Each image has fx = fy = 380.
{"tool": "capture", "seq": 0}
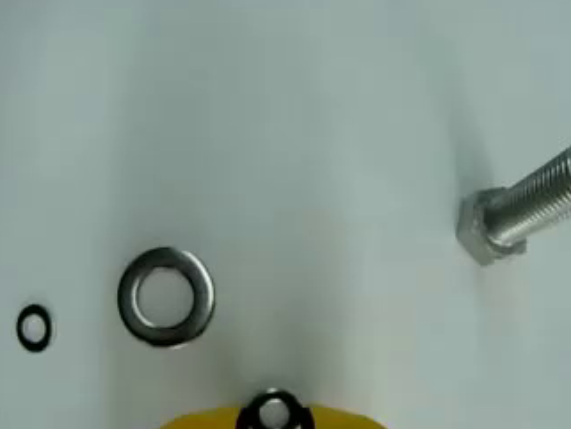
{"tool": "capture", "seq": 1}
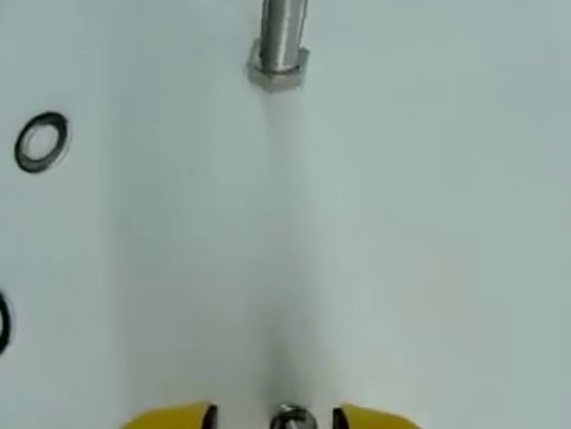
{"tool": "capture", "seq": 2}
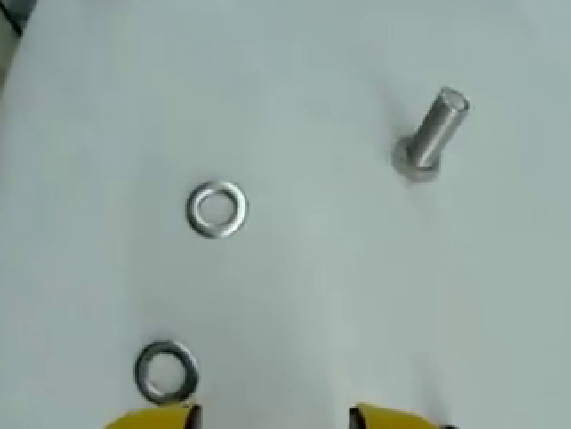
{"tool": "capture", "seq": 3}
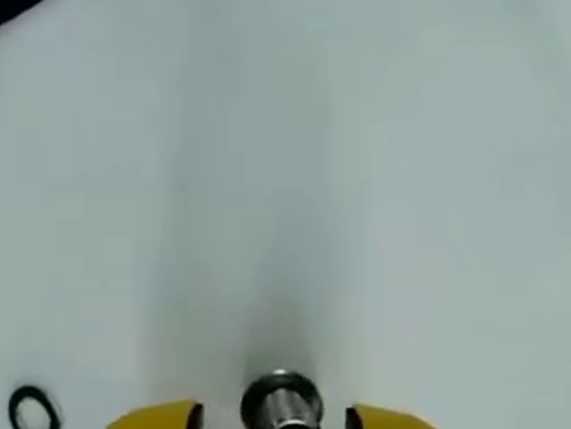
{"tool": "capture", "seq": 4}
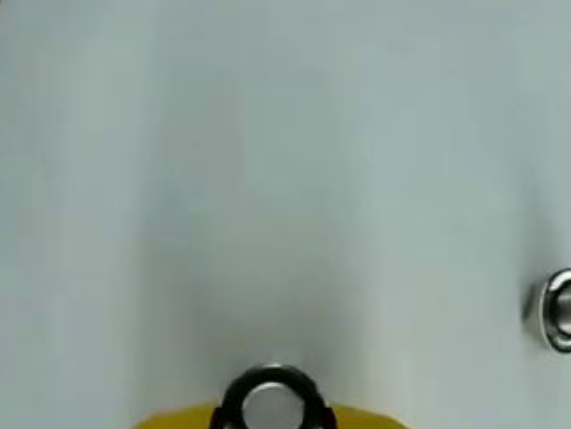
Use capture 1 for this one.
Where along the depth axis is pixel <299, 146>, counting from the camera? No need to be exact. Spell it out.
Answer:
Eighteen centimetres.
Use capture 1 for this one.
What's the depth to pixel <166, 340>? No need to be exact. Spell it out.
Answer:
Fifteen centimetres.
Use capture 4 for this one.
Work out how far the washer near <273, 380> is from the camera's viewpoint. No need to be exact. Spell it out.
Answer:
Twelve centimetres.
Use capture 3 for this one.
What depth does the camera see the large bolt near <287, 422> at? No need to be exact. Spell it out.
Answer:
Ten centimetres.
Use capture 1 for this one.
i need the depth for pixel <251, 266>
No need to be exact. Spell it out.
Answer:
Sixteen centimetres.
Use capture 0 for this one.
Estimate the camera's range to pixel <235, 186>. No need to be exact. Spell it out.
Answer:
Fourteen centimetres.
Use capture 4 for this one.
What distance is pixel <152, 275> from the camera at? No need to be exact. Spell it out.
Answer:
Thirteen centimetres.
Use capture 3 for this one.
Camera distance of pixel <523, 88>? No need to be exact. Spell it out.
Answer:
Twenty-two centimetres.
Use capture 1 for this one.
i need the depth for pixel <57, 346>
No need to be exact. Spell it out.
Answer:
Fourteen centimetres.
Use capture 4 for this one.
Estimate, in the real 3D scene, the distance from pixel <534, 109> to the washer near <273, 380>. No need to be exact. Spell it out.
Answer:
Eighteen centimetres.
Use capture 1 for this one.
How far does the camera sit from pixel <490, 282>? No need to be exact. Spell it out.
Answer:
Seventeen centimetres.
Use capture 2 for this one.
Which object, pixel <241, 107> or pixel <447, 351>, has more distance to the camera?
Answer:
Pixel <241, 107>.
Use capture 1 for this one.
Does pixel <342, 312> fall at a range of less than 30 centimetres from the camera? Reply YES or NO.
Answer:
YES.
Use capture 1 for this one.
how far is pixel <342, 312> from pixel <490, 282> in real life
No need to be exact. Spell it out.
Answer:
Eight centimetres.
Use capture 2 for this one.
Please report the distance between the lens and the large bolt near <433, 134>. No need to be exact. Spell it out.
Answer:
Twenty centimetres.
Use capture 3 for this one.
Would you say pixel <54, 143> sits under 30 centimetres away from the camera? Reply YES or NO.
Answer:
YES.
